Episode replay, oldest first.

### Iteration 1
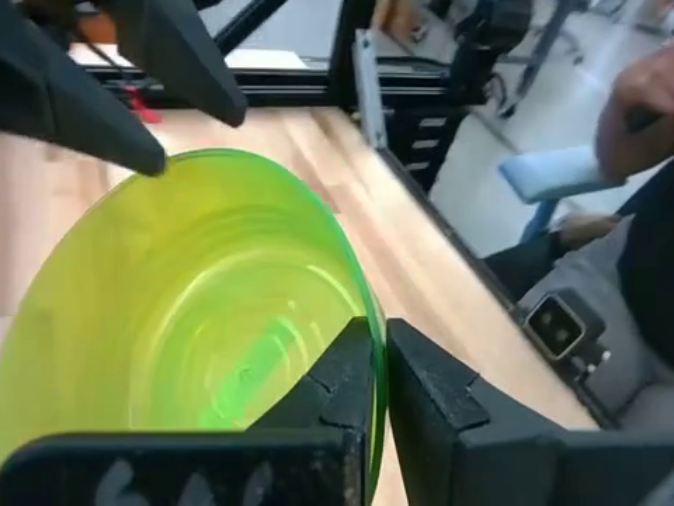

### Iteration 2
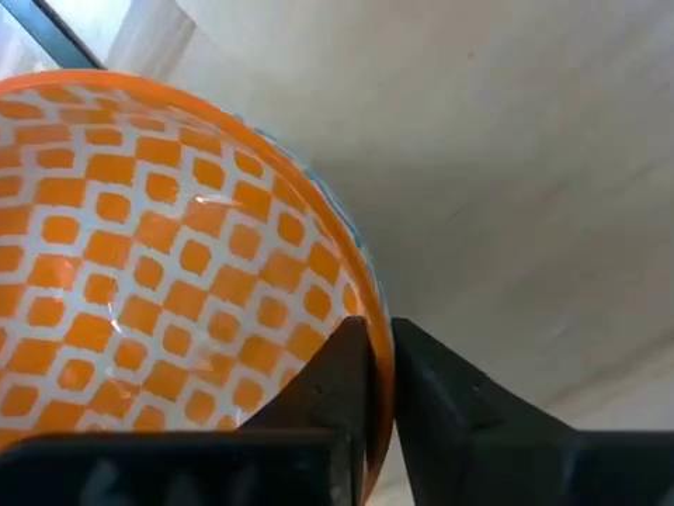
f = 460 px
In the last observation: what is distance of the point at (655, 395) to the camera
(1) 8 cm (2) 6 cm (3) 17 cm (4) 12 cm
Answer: 4
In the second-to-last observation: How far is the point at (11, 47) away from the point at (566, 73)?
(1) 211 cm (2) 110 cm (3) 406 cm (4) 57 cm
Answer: 3
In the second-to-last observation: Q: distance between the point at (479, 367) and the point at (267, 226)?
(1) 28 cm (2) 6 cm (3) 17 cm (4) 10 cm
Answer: 1
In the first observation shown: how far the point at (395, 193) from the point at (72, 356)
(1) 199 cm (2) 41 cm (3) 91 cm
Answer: 2
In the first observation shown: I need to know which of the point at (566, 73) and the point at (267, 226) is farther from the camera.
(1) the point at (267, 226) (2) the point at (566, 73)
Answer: 2
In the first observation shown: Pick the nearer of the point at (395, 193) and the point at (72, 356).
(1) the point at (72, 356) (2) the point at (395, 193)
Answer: 1
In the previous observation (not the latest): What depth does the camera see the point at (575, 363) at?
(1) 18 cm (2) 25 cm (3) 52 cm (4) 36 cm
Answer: 4
